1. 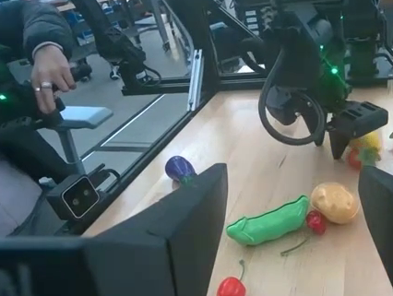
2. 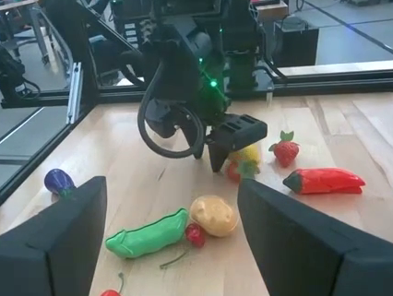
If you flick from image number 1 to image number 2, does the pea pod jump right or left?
Left
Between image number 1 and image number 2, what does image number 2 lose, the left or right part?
Left
